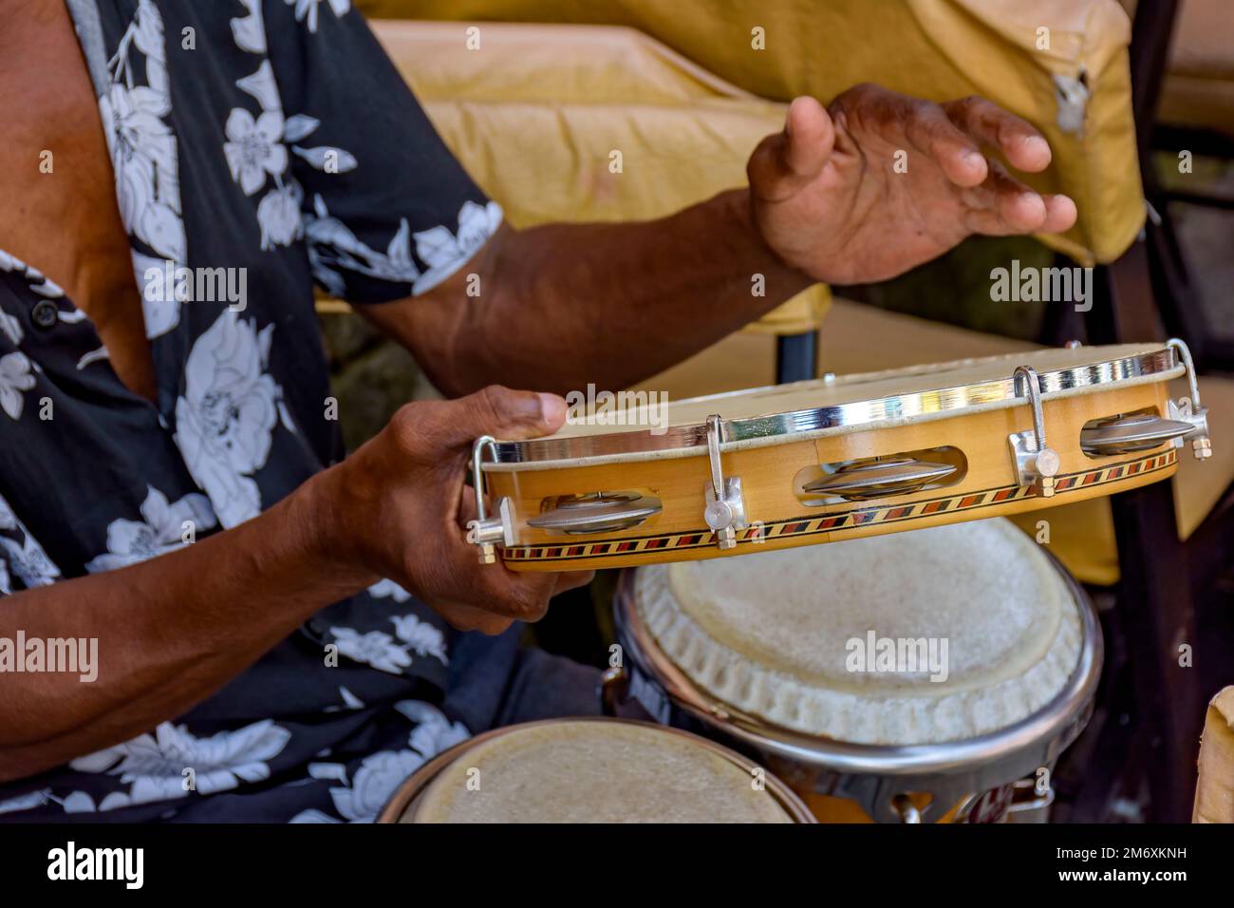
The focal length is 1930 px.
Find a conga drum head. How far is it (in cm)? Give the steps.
Position in the image: (872, 664)
Edges: (621, 641), (1094, 686)
Size in pixels = √((1094 - 621)² + (686 - 641)²) = 475 px
Physical size ≈ 18.5 cm
Distance from the camera = focal length · physical size / size in pixels = 1930 · 18.5 / 475 = 75.2 cm
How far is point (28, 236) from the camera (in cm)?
72.7
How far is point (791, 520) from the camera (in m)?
0.602
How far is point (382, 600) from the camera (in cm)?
81.0
